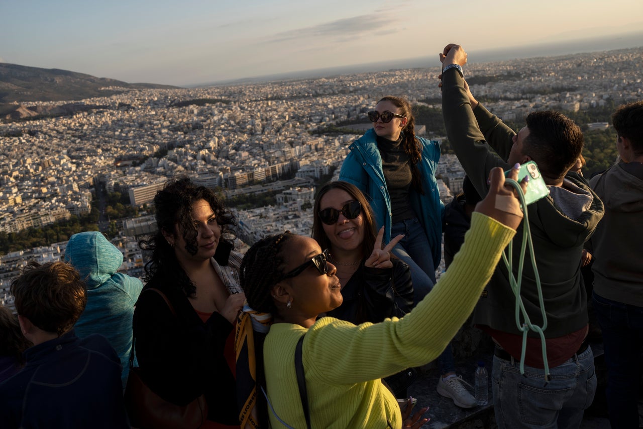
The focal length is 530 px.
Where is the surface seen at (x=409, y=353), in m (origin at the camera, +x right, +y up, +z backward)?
(0.13, -0.21, -0.81)

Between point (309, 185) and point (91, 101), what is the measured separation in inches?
2401

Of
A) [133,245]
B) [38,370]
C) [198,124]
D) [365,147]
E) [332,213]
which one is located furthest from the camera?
[198,124]

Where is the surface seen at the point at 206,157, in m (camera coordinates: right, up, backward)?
(-8.34, 4.13, -38.66)

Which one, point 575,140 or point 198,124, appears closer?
point 575,140

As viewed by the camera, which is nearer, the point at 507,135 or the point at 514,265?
the point at 514,265

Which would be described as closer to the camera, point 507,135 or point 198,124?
point 507,135

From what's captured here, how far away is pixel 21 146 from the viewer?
46.1 meters

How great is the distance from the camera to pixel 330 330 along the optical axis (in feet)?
2.94

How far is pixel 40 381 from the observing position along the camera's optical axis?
3.80 feet

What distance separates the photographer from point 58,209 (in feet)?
77.9

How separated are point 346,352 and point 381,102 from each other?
1.55 m

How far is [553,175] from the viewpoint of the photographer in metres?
1.25

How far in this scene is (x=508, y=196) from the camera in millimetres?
770

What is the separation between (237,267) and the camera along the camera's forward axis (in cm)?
164

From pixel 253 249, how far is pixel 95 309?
0.74 metres

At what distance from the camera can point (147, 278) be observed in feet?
4.86

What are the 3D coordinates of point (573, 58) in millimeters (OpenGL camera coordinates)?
(37598, 23316, -79375)

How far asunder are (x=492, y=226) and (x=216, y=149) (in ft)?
144

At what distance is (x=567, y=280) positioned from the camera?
4.31ft

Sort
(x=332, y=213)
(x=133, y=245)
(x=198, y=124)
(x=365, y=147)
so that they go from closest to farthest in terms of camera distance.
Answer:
(x=332, y=213) < (x=365, y=147) < (x=133, y=245) < (x=198, y=124)

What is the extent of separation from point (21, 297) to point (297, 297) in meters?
0.64

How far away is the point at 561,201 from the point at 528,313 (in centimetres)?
29
